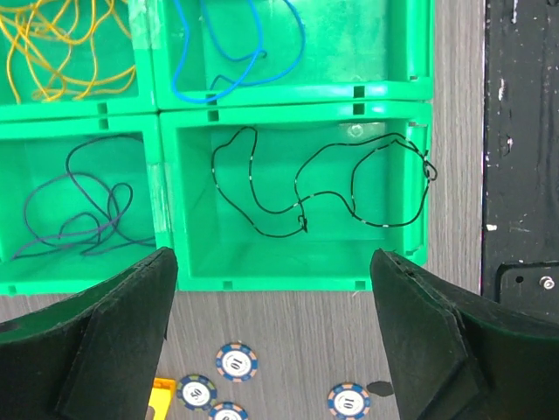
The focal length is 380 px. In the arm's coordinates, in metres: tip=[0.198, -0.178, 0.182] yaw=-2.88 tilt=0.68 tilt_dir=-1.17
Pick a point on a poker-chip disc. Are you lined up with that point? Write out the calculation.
Poker-chip disc: pixel (349, 402)
Spot straight below the gripper: (302, 192)
Gap right in the image ≈ 0.048 m
Gap up in the image ≈ -0.201 m
Image right, in the arm's axes = (cos(yaw), sin(yaw)) = (cos(-2.88), sin(-2.88)) = (-0.966, -0.259)
Image up, in the arm's axes = (-sin(yaw), cos(yaw)) = (0.259, -0.966)
Move = gap right · image right + gap up · image up = 0.048 · (-0.966, -0.259) + (-0.201) · (0.259, -0.966) = (-0.098, 0.182) m
New position = tip + move = (0.198, -0.178) + (-0.098, 0.182) = (0.100, 0.004) m
Distance to move = √((-0.098)² + 0.182²) = 0.207 m
Lined up (within 0.02 m)? 0.207 ≥ 0.02, so no
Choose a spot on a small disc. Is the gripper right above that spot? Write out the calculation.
Small disc: pixel (195, 388)
Spot straight below the gripper: (302, 192)
Gap right in the image ≈ -0.102 m
Gap up in the image ≈ -0.197 m
Image right, in the arm's axes = (cos(yaw), sin(yaw)) = (cos(-2.88), sin(-2.88)) = (-0.966, -0.259)
Image up, in the arm's axes = (-sin(yaw), cos(yaw)) = (0.259, -0.966)
Move = gap right · image right + gap up · image up = -0.102 · (-0.966, -0.259) + (-0.197) · (0.259, -0.966) = (0.048, 0.217) m
New position = tip + move = (0.198, -0.178) + (0.048, 0.217) = (0.246, 0.039) m
Distance to move = √(0.048² + 0.217²) = 0.222 m
Lined up (within 0.02 m)? 0.222 ≥ 0.02, so no
